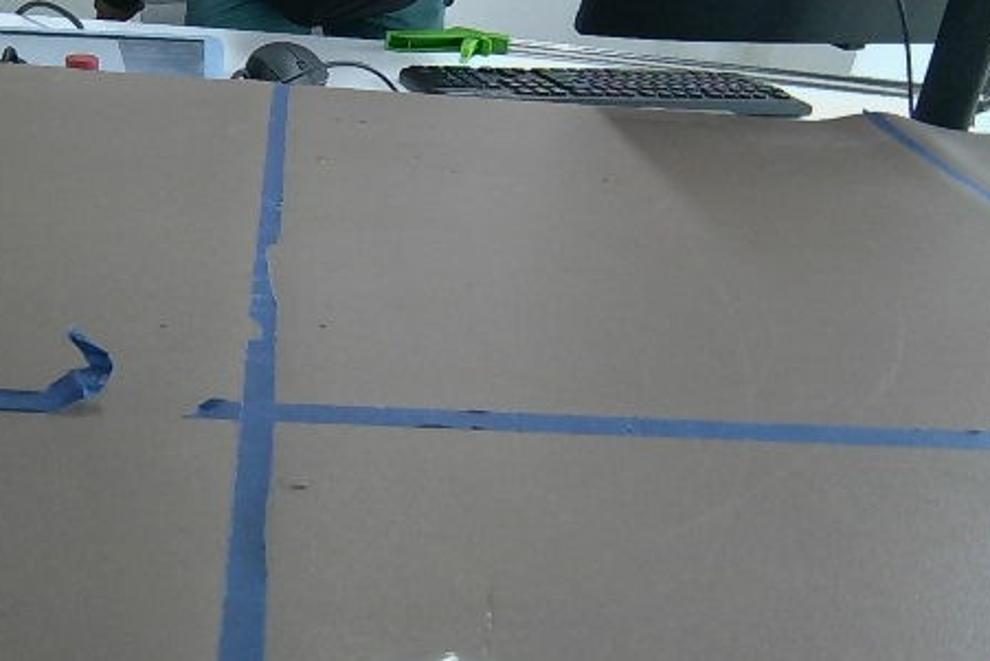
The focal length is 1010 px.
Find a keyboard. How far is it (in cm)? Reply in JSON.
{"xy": [644, 88], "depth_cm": 111.0}
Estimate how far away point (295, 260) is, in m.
0.41
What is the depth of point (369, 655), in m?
0.22
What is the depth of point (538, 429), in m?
0.31
